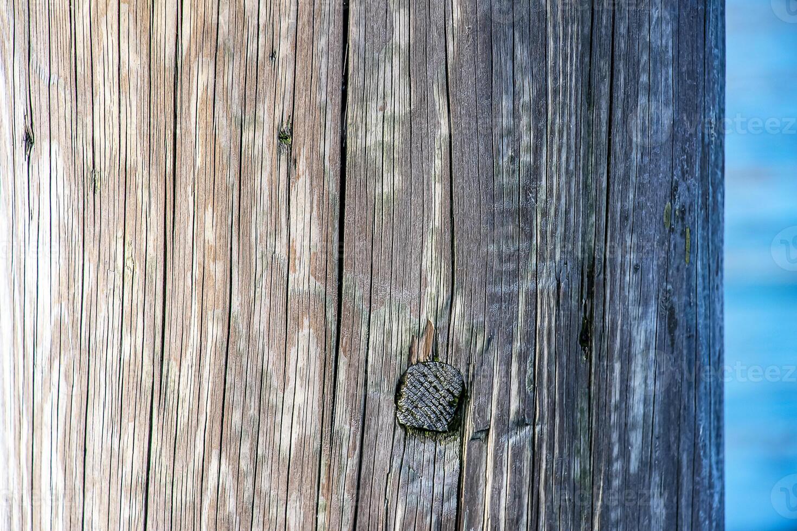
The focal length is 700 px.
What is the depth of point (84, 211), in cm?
25.4
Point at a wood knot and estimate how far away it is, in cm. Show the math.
Pixel: (430, 396)
Edges: (415, 427), (444, 363)
Apparent size = sqrt((444 - 415)^2 + (427 - 363)^2) = 70 px
Physical size: about 2.5 cm
Depth = focal length * physical size / apparent size = 700 * 2.5 / 70 = 25.0 cm
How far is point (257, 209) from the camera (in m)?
0.244
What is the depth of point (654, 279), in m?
0.271
